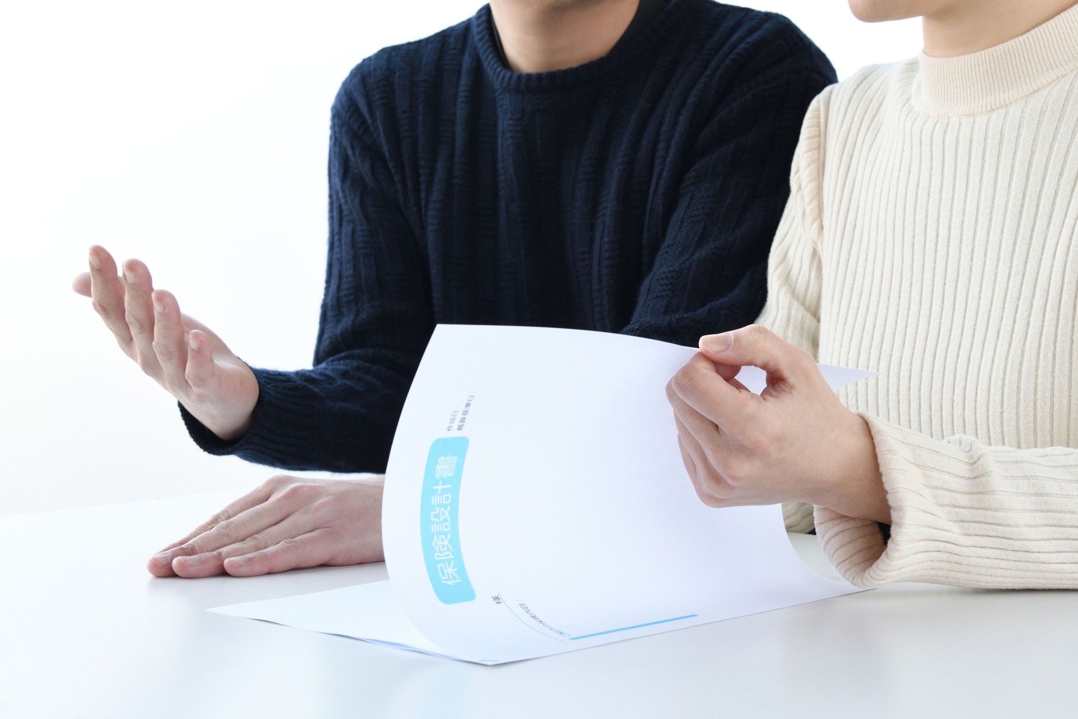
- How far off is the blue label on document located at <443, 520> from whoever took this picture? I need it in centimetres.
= 81.6
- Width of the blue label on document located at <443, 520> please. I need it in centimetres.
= 2.0
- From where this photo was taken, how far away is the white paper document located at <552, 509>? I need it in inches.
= 33.1
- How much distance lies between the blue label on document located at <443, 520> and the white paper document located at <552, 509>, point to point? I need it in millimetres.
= 65
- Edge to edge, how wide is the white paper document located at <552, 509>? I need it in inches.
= 7.0
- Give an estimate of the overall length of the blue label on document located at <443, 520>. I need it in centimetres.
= 9.0
